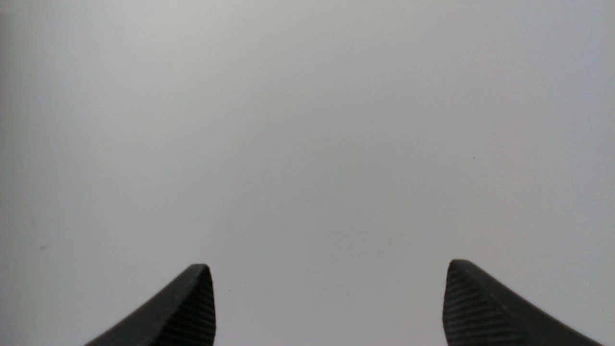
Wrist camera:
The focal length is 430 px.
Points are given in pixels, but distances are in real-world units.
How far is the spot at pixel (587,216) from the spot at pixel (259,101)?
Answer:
About 34.0 cm
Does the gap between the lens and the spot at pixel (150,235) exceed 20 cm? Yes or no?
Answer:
Yes
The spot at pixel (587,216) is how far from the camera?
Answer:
About 42.0 cm
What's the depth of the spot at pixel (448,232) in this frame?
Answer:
About 43.6 cm
